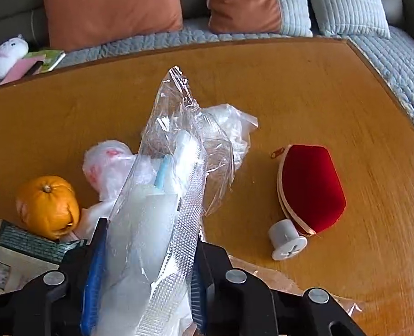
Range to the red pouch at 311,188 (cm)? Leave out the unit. 23.7
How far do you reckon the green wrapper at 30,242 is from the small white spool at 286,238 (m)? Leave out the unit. 0.219
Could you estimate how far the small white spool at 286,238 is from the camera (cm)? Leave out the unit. 21.7
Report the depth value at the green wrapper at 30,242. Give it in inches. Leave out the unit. 8.0
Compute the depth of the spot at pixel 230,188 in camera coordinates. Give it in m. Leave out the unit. 0.273
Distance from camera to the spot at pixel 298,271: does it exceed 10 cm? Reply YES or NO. YES
